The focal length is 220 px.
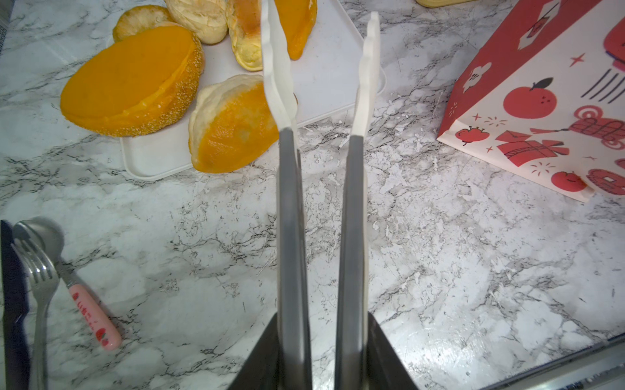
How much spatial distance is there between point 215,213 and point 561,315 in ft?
1.382

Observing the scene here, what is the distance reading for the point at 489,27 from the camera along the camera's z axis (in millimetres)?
384

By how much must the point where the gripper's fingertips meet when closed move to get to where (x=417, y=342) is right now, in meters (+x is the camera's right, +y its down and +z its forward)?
(0.105, 0.095, 0.140)

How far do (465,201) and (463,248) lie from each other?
0.195 ft

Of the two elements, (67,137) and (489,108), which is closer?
(489,108)

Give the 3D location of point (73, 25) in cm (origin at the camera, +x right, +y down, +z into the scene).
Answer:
(-40.6, -26.8, 36.1)

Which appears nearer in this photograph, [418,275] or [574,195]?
[418,275]

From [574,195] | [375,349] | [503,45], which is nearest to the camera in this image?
[375,349]

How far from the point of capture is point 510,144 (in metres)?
0.263

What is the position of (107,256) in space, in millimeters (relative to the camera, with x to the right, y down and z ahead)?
(-247, 63, 253)

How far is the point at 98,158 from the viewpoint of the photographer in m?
0.290

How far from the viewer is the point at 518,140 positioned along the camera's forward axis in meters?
0.252

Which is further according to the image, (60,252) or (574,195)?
(574,195)

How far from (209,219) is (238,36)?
240 millimetres

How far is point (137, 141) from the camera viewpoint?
0.295 m

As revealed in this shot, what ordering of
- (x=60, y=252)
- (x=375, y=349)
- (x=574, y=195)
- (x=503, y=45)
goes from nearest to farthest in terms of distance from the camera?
(x=375, y=349), (x=503, y=45), (x=60, y=252), (x=574, y=195)

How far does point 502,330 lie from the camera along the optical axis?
0.242 meters

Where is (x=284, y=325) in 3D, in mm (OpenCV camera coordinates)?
(-11, 37, 67)

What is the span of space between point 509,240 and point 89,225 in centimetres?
51.6

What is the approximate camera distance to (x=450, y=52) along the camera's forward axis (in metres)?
0.365

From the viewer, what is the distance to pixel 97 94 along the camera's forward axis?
0.249m

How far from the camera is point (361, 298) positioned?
6.9 cm

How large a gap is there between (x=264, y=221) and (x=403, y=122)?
23.8 centimetres

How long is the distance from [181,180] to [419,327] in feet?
1.086

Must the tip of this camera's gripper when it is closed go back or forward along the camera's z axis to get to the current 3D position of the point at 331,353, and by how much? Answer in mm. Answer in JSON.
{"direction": "forward", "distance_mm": 134}

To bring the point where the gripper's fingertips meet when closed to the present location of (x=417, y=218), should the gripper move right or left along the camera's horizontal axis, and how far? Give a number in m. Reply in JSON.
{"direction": "right", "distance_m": 0.124}

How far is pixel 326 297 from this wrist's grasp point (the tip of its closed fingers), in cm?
16.0
